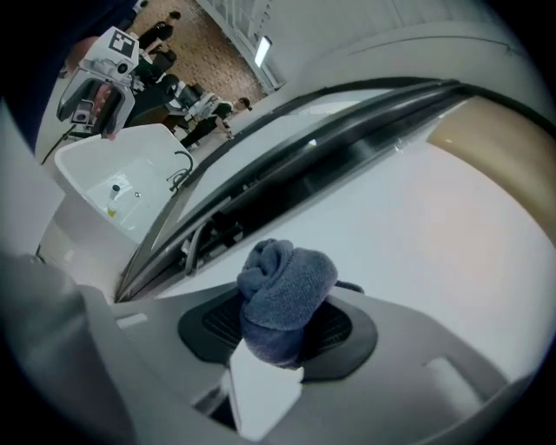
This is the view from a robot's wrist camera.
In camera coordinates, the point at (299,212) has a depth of 21.6 cm.
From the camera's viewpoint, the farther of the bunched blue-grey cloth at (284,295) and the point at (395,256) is the point at (395,256).
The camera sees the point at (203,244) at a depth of 26.0 cm.
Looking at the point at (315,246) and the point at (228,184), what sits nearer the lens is the point at (315,246).
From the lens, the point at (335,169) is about 22.1 cm away.
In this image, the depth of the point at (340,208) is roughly 18.7 cm.
